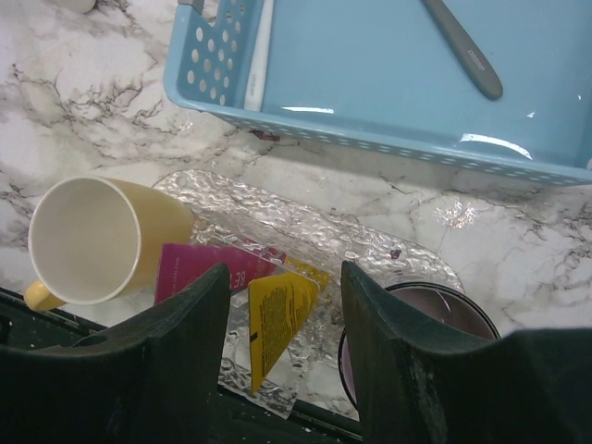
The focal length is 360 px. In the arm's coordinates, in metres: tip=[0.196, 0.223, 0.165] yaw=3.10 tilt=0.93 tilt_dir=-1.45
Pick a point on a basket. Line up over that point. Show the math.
Basket: at (371, 138)
Where the gripper would land: (331, 256)
Error right in the picture: about 0.035 m
Error up in the picture: about 0.071 m
Picture right, in the arm's axes = (cos(yaw), sin(yaw)) = (cos(3.10), sin(3.10)) = (-0.999, 0.042)
Picture up, in the arm's axes = (-sin(yaw), cos(yaw)) = (-0.042, -0.999)
Move = error right * picture right + error up * picture up = 0.035 * (-0.999, 0.042) + 0.071 * (-0.042, -0.999) = (-0.038, -0.069) m
New position = tip + move = (0.196, 0.223) + (-0.038, -0.069) = (0.158, 0.154) m
Length of the move = sqrt((-0.038)^2 + (-0.069)^2) = 0.079 m
Lined up before moving (within 0.02 m)? 0.079 >= 0.02, so no
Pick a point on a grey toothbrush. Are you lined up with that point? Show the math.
Grey toothbrush: at (462, 45)
Where the gripper would land: (331, 256)
Error right in the picture: about 0.103 m
Error up in the picture: about 0.154 m
Picture right, in the arm's axes = (cos(yaw), sin(yaw)) = (cos(3.10), sin(3.10)) = (-0.999, 0.042)
Picture up, in the arm's axes = (-sin(yaw), cos(yaw)) = (-0.042, -0.999)
Move = error right * picture right + error up * picture up = 0.103 * (-0.999, 0.042) + 0.154 * (-0.042, -0.999) = (-0.109, -0.150) m
New position = tip + move = (0.196, 0.223) + (-0.109, -0.150) = (0.087, 0.073) m
Length of the move = sqrt((-0.109)^2 + (-0.150)^2) = 0.185 m
Lined up (within 0.02 m)? 0.185 >= 0.02, so no
